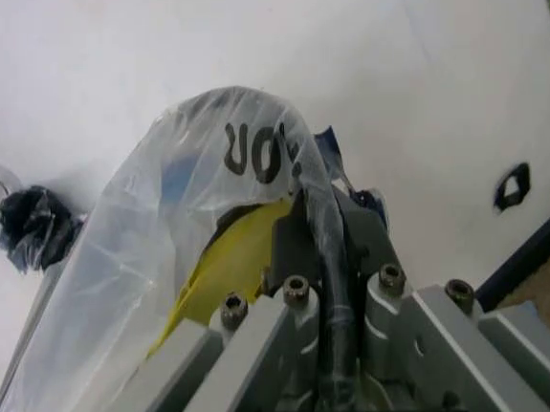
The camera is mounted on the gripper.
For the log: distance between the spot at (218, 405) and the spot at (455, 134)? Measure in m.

0.404 m

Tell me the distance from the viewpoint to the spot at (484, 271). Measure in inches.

18.8 in

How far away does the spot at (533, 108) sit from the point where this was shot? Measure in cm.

37.5 cm

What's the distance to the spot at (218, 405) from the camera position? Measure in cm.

5.7 cm

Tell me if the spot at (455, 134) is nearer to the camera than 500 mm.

yes

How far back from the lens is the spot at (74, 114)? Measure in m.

0.308 m

